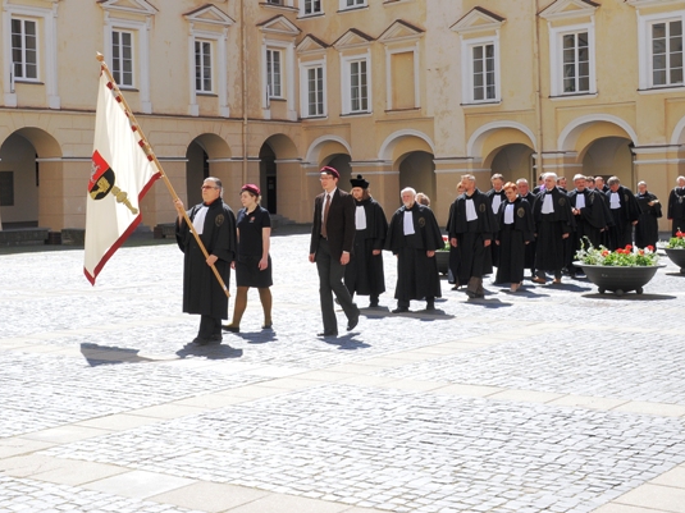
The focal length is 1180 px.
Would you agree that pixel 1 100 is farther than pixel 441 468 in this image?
Yes

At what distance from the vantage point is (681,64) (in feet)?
109

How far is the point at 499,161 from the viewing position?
134 feet

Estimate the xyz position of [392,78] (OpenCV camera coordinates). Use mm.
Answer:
(1689, -6020, 39866)

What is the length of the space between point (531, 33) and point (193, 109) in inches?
442

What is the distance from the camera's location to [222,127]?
3984 centimetres

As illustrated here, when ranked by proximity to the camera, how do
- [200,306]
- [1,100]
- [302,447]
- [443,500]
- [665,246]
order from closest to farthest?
1. [443,500]
2. [302,447]
3. [200,306]
4. [665,246]
5. [1,100]

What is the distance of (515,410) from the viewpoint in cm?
866

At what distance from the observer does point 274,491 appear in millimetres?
6498

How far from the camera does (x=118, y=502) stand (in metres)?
6.32

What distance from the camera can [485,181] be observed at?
38629mm

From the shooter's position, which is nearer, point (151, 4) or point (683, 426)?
point (683, 426)

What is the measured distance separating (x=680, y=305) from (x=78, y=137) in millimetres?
23624

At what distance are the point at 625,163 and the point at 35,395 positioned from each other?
3107 centimetres

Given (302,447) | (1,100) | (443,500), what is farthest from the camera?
(1,100)

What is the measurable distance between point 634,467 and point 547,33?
3035 cm

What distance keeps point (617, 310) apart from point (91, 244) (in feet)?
22.4

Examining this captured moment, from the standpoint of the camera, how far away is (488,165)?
38691mm

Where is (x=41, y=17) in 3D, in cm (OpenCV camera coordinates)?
(-877, -698, 3443)

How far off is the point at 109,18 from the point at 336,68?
8616 mm

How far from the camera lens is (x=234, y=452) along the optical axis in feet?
24.5

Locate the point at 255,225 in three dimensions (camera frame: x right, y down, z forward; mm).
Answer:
(-1009, -356, 13670)
